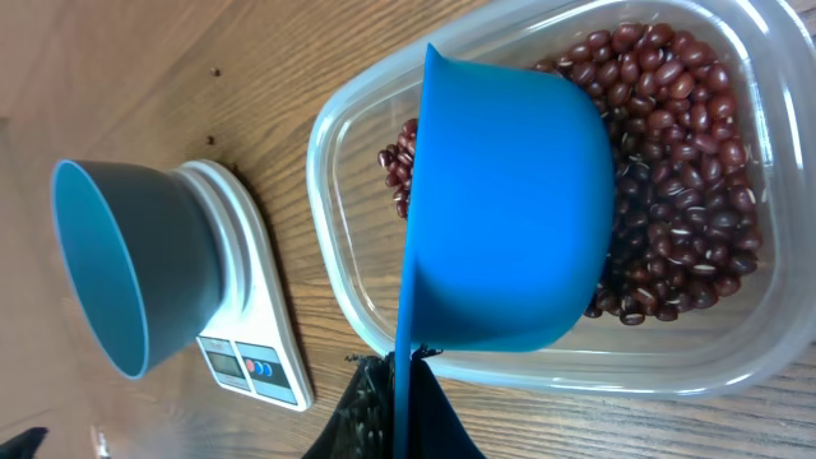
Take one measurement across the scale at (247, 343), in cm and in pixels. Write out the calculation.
Physical span ≈ 21.8 cm
Opposite edges: (196, 160), (264, 401)
Span in the image = √((264 − 196)² + (401 − 160)²) = 250 px
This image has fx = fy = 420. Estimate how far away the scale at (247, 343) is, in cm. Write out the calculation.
Depth = focal length × physical span ÷ span in the image = 420 × 21.8 ÷ 250 = 36.6 cm
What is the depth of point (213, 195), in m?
0.311
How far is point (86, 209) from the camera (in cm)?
34.5
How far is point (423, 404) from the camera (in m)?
0.069
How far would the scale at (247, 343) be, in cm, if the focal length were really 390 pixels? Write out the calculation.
Depth = focal length × physical span ÷ span in the image = 390 × 21.8 ÷ 250 = 34.0 cm
